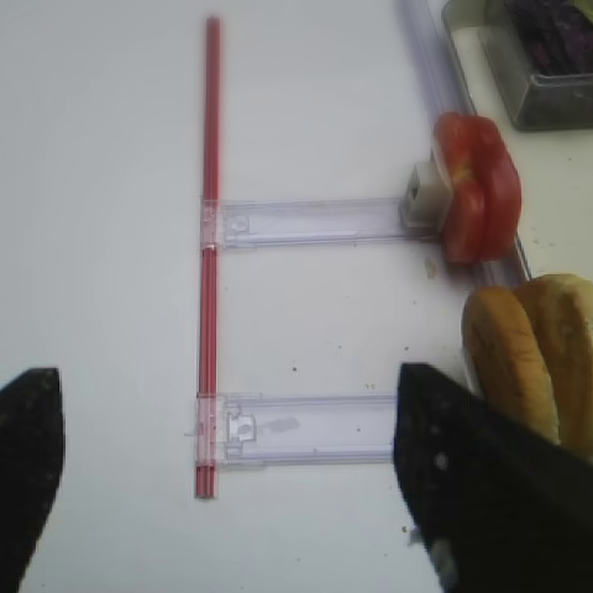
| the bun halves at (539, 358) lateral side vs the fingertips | right |
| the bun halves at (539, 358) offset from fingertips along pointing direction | 111 mm |
